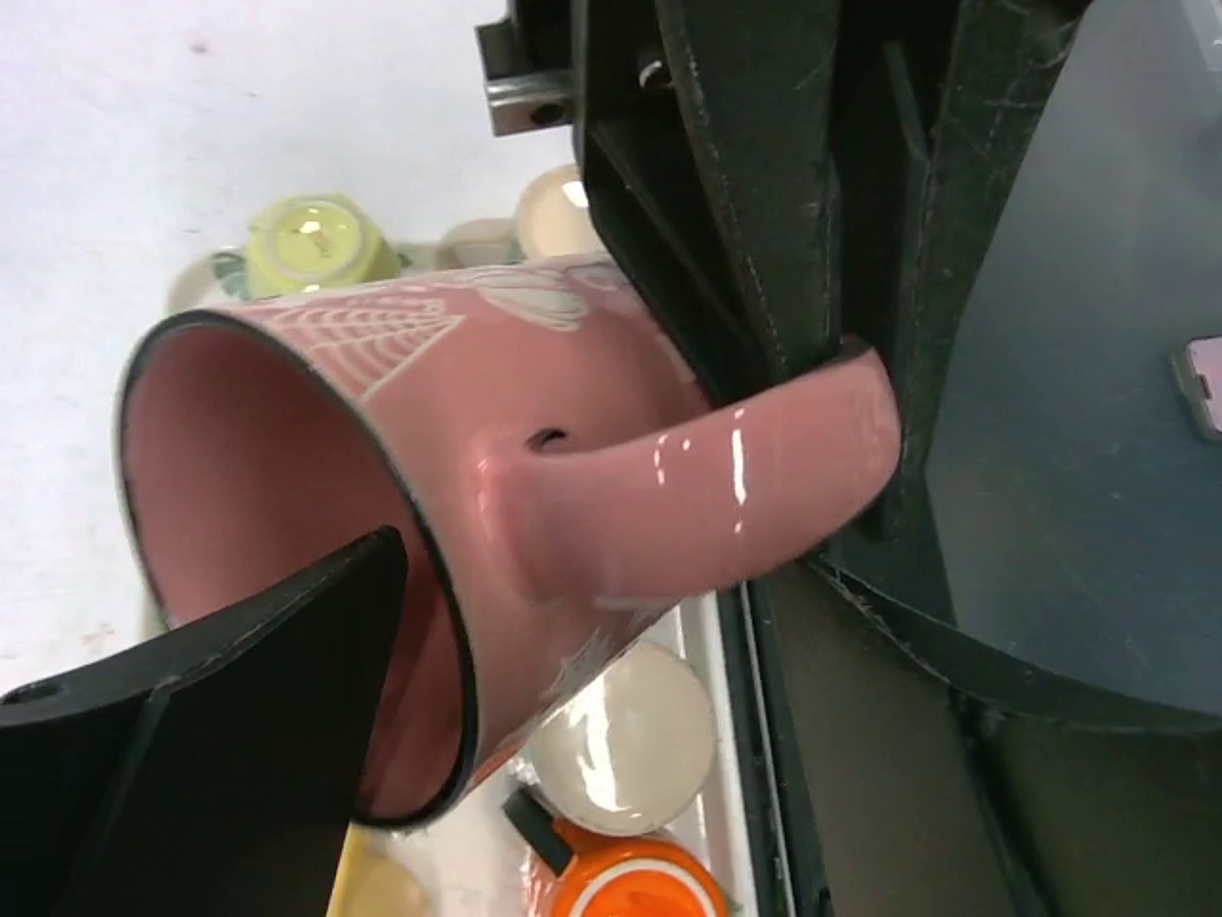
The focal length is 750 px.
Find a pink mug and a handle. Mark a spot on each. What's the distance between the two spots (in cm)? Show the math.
Pink mug: pixel (506, 415), depth ≈ 10.3 cm
Handle: pixel (694, 507), depth ≈ 8.6 cm
Gap in the image plane ≈ 2.6 cm
Depth gap = 10.3 − 8.6 = 1.7 cm
Distance = √(gap in the image plane² + depth gap²) = √(2.6² + 1.7²) = 3.1 cm
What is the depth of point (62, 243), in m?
0.461
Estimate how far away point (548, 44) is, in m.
0.123
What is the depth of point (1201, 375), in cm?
53.2
